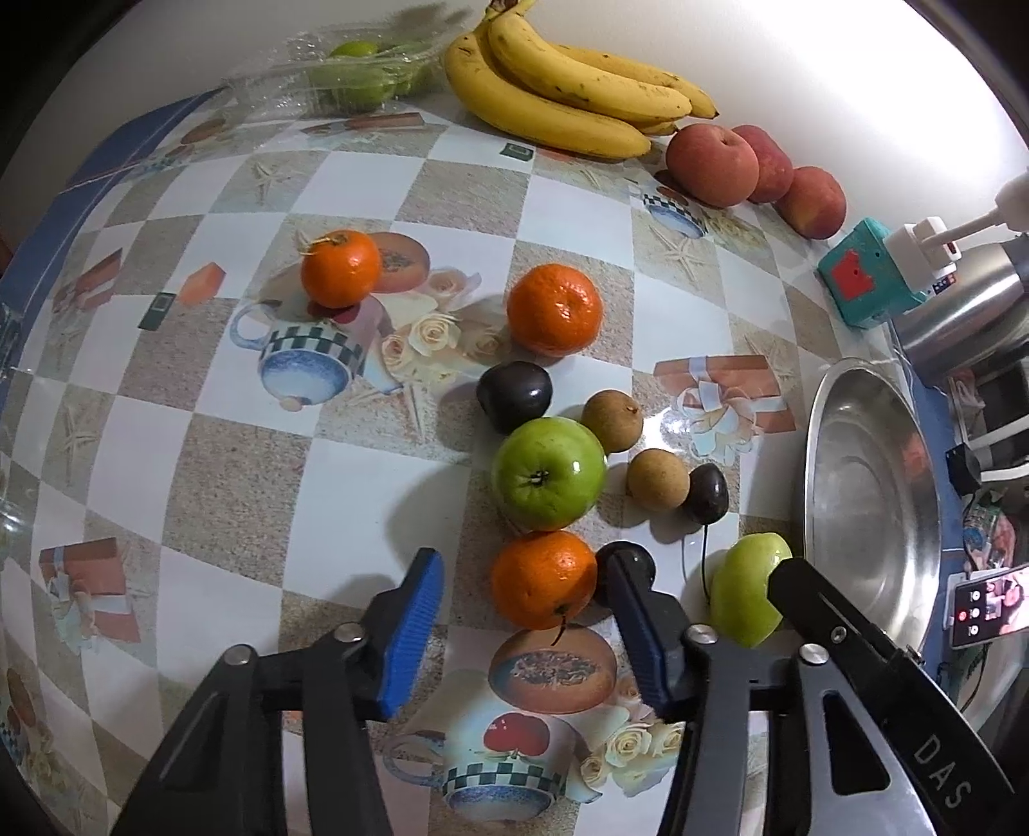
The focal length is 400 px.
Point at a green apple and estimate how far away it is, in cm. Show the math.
Location: (548, 468)
Endpoints: (506, 514), (590, 431)
Size in the image = √((590 − 506)² + (514 − 431)²) = 118 px
Real size ≈ 3.7 cm
Depth = focal length × real size ÷ size in the image = 400 × 3.7 ÷ 118 = 12.5 cm
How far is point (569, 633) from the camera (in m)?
0.147
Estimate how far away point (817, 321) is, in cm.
23.7
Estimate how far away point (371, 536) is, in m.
0.140
